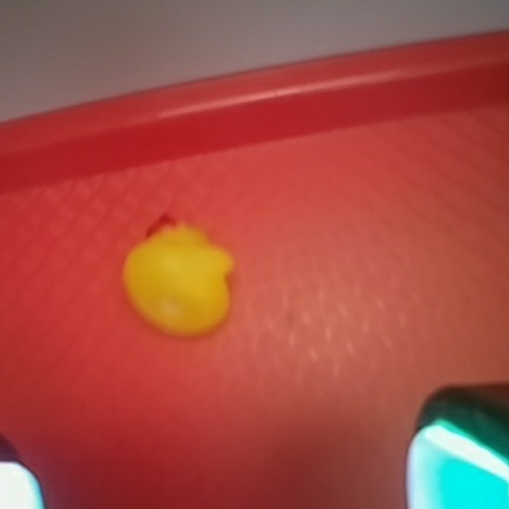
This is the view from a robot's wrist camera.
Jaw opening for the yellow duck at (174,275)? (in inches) about 1.3 in
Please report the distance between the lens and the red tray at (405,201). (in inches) about 6.4 in
